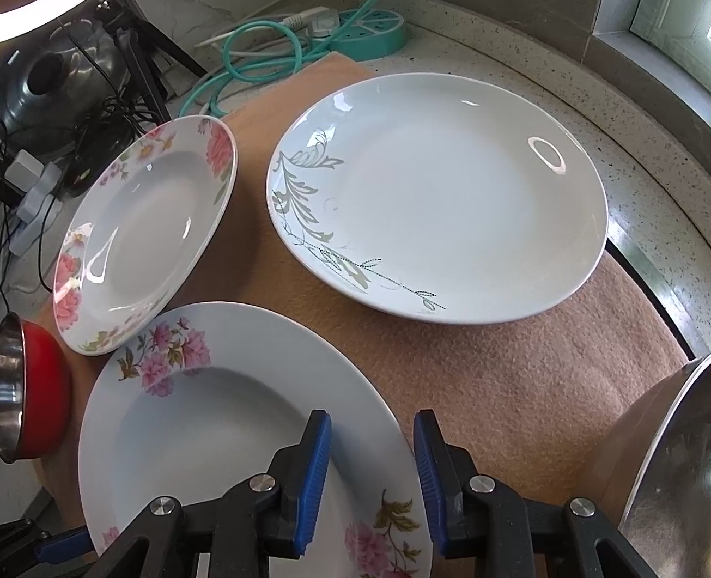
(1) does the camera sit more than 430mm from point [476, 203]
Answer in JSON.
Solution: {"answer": false}
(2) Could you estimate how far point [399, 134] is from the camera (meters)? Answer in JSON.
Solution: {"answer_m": 0.202}
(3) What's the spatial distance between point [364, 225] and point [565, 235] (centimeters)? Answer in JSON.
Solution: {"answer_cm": 10.5}
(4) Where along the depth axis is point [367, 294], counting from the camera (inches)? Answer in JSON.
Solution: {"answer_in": 5.2}
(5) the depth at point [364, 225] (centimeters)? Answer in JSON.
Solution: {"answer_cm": 17.9}
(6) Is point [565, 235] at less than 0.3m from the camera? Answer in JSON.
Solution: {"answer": true}
